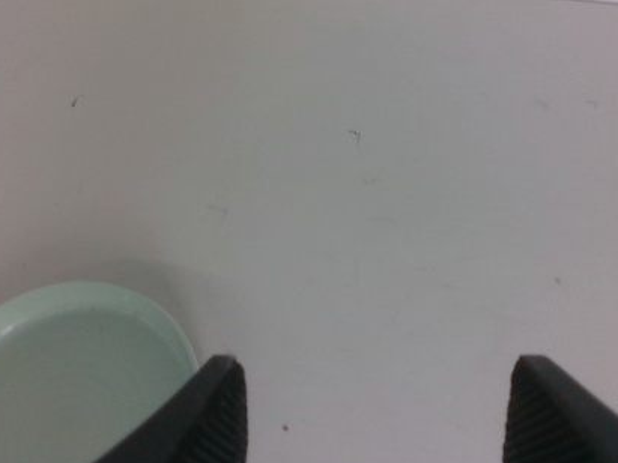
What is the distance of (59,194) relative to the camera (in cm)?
50.3

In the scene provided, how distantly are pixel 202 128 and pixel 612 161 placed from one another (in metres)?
0.28

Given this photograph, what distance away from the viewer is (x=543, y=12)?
481mm

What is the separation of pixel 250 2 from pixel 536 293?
320 millimetres

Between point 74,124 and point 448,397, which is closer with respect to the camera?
point 448,397

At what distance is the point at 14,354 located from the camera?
455 millimetres

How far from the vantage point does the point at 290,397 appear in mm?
404

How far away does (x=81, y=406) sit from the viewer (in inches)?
16.83

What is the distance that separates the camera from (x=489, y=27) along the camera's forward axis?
48.5 centimetres

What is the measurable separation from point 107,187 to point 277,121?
0.433 feet

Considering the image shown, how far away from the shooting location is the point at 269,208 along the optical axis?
1.514ft

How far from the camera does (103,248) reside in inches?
18.75

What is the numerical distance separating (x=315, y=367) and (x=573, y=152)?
0.699 ft

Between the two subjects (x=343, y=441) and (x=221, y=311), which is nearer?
(x=343, y=441)

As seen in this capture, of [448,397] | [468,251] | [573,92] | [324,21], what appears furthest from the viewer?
[324,21]

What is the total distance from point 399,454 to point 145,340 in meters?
0.17

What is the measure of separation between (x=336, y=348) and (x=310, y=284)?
0.04 m

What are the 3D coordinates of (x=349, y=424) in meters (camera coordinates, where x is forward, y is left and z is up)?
(0.390, -0.023, -0.110)

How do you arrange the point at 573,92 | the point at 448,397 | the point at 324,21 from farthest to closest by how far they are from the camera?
the point at 324,21, the point at 573,92, the point at 448,397

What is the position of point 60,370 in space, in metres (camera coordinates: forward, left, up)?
(0.441, 0.158, -0.089)

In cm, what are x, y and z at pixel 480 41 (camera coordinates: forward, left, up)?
(48.2, -12.3, 13.6)

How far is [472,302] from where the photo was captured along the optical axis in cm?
40.3

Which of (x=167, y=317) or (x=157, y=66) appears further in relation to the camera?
(x=157, y=66)
